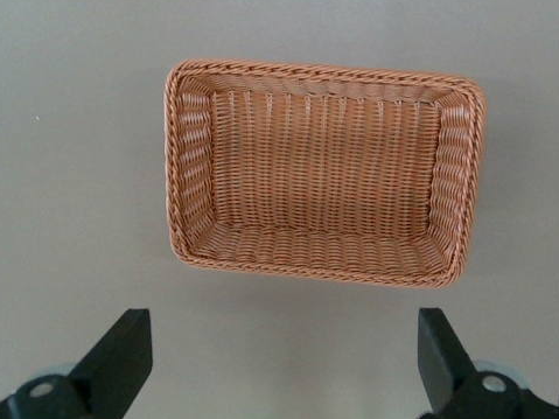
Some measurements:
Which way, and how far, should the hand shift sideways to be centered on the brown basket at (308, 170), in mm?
right: 3
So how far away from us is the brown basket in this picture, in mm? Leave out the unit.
561
